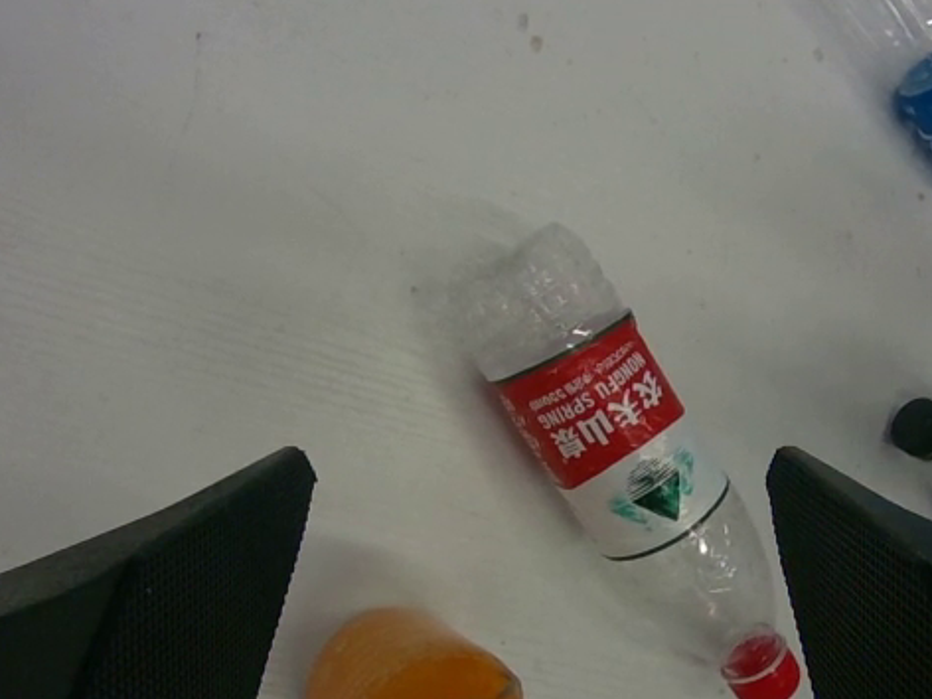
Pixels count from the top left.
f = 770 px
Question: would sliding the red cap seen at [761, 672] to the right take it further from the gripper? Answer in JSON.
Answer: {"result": true}

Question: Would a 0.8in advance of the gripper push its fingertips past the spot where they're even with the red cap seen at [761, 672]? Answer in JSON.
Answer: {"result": false}

